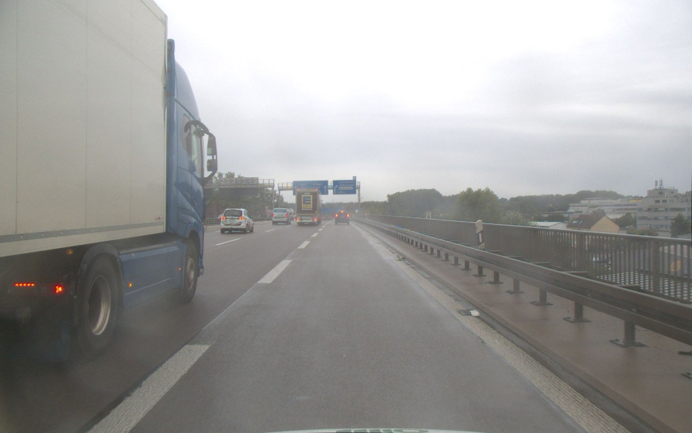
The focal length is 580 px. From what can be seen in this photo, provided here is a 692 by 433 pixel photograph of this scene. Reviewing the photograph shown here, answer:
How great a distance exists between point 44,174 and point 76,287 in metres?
1.20

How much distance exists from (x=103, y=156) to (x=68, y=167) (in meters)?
0.75

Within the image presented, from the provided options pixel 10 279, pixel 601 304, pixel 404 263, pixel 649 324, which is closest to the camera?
pixel 10 279

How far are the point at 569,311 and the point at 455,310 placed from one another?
1.75 m

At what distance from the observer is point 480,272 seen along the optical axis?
42.0 feet

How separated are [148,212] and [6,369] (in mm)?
3571

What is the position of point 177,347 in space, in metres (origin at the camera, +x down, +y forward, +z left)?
(1.48, 6.73, 2.02)

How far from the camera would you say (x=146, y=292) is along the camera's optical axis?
7.41 m

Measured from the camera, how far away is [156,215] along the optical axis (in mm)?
7893

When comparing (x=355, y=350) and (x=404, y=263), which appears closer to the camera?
(x=355, y=350)

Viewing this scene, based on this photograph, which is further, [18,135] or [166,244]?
[166,244]

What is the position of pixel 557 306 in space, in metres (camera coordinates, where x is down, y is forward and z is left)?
(1.33, 8.66, -3.06)

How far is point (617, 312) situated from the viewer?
5.81m

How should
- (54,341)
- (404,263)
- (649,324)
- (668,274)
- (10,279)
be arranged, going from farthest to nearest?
(404,263) > (668,274) > (649,324) > (54,341) > (10,279)

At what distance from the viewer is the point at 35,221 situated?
4.52 meters

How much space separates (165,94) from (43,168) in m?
3.97

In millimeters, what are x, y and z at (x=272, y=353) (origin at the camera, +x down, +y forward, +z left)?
(1480, 6462, 878)

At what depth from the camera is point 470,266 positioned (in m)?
14.3

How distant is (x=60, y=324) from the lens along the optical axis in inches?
195

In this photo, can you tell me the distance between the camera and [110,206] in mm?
6032

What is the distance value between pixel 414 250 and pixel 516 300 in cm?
1217

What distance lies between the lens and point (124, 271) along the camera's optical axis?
6548 mm
